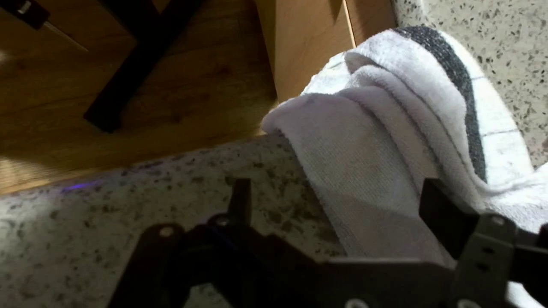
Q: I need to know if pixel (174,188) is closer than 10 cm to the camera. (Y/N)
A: N
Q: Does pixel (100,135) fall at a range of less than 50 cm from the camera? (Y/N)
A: N
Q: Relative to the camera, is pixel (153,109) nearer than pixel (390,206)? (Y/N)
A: N
